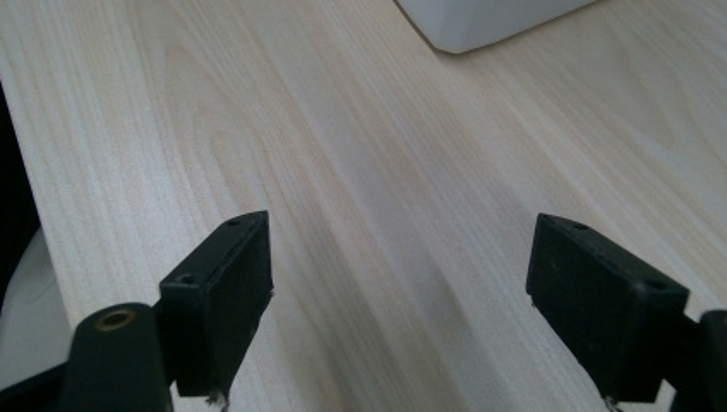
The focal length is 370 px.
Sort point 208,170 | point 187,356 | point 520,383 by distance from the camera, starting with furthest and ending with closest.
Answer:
point 208,170, point 520,383, point 187,356

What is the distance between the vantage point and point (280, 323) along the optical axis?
128mm

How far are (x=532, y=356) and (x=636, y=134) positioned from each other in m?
0.106

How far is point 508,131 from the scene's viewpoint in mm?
157

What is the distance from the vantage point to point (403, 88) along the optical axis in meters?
0.162

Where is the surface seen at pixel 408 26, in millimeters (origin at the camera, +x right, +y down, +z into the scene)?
(21, -83, 173)

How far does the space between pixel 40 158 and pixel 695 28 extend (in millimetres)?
296

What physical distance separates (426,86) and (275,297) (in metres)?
0.107

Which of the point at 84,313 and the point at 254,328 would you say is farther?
the point at 84,313

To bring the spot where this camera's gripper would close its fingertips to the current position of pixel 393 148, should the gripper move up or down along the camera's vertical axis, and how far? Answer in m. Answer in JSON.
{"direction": "up", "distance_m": 0.030}

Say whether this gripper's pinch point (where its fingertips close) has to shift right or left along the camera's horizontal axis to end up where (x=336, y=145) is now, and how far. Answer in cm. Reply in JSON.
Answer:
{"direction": "left", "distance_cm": 1.9}

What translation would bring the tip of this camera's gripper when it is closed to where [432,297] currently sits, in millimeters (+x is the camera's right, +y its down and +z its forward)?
(16, 26, 20)

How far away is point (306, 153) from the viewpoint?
15.0 cm

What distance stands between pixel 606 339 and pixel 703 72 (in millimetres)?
172

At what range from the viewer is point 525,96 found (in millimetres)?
163

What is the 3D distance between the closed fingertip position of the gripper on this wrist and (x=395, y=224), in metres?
0.029

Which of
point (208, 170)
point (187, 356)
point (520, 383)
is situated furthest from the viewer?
point (208, 170)

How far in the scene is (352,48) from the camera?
16.8cm

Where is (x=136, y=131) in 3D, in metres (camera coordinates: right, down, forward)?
(-0.092, -0.030, 0.151)

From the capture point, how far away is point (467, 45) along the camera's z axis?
159 mm

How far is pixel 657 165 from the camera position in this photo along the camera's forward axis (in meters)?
0.154

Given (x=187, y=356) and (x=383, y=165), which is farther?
(x=383, y=165)

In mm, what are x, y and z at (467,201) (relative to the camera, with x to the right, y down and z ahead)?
(41, -2, 146)

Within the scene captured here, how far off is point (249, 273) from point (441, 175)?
0.304 feet

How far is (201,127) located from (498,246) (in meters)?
0.127

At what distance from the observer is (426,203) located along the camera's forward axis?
0.474 feet

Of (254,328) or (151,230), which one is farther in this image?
(151,230)
